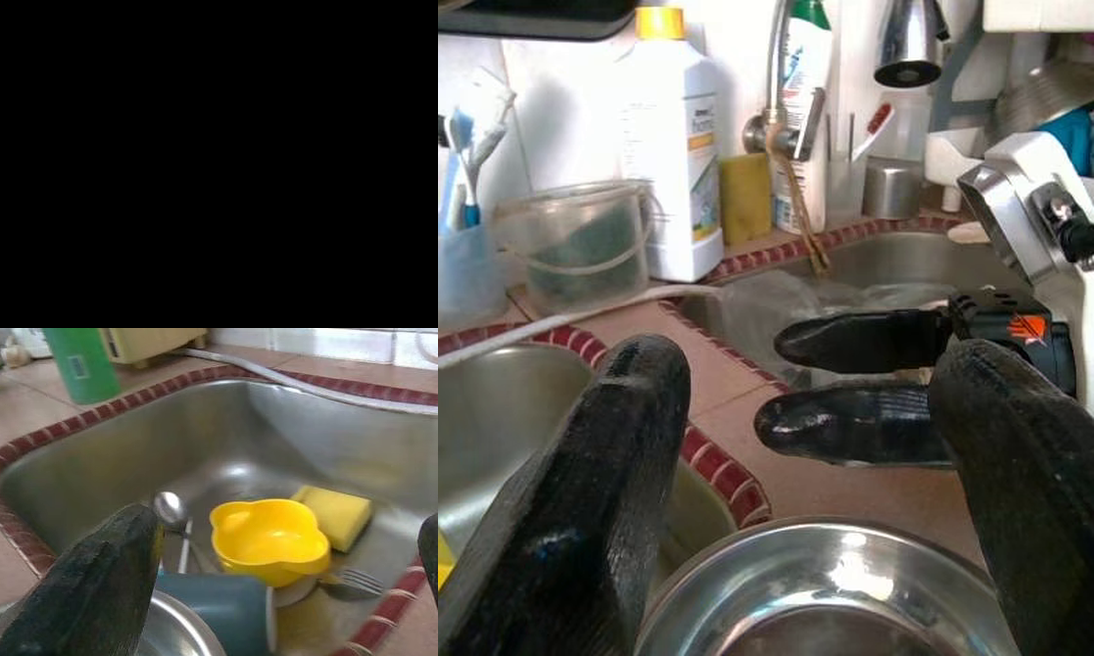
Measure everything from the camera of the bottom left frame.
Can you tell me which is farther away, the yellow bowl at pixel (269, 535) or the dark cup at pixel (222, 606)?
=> The yellow bowl
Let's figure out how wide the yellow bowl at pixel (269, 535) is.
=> 11.2 centimetres
